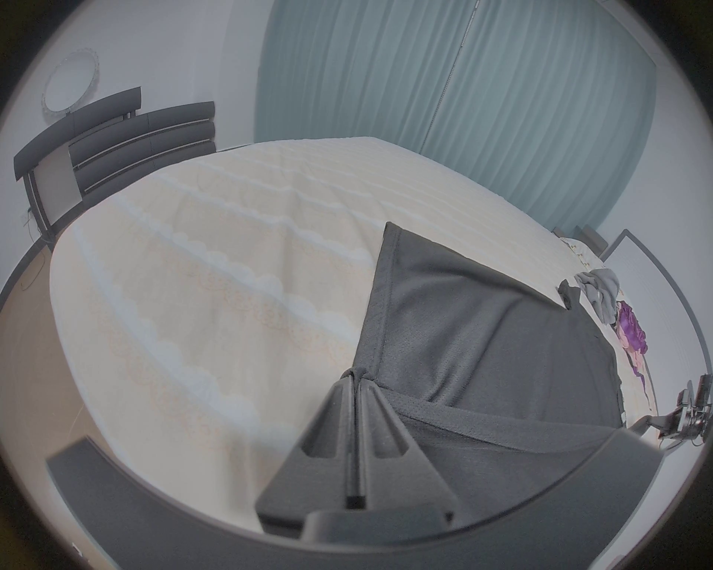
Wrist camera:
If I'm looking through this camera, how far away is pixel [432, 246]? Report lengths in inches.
From where the picture was taken, pixel [432, 246] is about 7.8 inches away.
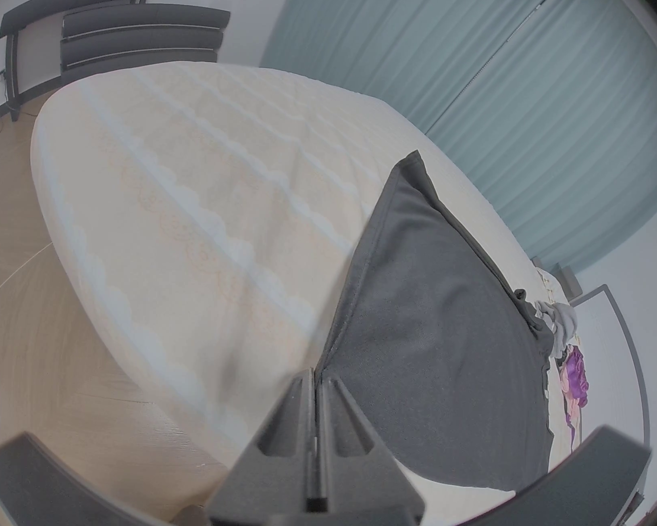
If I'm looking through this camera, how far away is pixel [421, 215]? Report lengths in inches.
From where the picture was taken, pixel [421, 215] is about 11.3 inches away.
